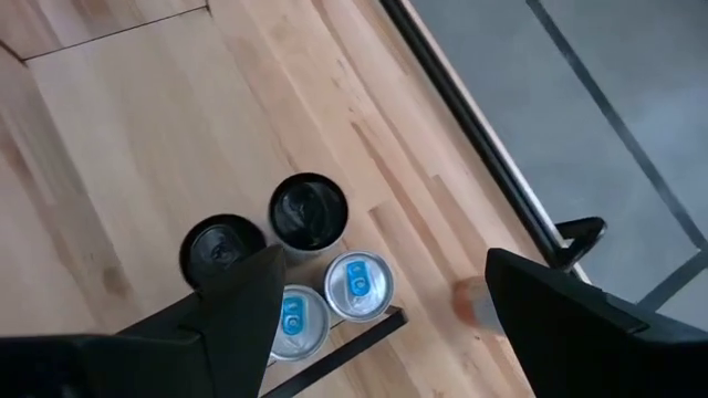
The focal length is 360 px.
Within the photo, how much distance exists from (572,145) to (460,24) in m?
0.752

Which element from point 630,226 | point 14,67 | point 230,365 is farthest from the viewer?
point 630,226

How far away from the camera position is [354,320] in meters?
0.253

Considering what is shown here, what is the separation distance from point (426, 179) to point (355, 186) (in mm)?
98

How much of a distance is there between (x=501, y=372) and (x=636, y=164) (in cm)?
169.3

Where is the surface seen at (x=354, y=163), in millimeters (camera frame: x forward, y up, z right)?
(470, 47, -8)

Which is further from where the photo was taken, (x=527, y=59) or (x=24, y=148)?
(x=527, y=59)

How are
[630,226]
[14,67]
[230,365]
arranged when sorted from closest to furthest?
1. [230,365]
2. [14,67]
3. [630,226]

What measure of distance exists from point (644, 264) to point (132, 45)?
6.340ft

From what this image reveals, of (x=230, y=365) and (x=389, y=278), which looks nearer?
(x=230, y=365)

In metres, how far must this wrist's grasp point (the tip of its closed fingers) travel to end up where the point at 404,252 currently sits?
0.354

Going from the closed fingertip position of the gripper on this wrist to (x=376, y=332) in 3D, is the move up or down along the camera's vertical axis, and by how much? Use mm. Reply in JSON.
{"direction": "down", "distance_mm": 76}

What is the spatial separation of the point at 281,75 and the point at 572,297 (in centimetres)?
46.9

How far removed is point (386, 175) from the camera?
1.560 ft

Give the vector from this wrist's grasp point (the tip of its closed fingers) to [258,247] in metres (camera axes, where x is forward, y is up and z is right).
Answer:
(0.123, -0.013, -0.077)

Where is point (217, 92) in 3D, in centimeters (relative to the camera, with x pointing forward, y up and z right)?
(41.0, 12.2, -16.4)

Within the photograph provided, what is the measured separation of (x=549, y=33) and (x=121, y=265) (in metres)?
2.007

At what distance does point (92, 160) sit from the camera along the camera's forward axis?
367 mm

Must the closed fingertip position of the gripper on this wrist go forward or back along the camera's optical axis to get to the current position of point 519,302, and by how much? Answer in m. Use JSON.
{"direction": "back", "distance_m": 0.020}

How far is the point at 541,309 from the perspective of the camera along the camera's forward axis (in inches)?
3.15

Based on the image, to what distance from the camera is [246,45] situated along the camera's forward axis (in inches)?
18.78

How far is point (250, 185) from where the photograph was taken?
1.292 ft

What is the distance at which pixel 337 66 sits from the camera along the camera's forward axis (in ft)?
1.631

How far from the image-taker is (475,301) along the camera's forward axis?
0.398 meters

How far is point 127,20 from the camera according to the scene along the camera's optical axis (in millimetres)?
453

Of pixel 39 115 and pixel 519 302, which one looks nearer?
pixel 519 302

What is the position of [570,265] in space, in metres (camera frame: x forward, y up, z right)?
(0.466, -0.088, 0.274)
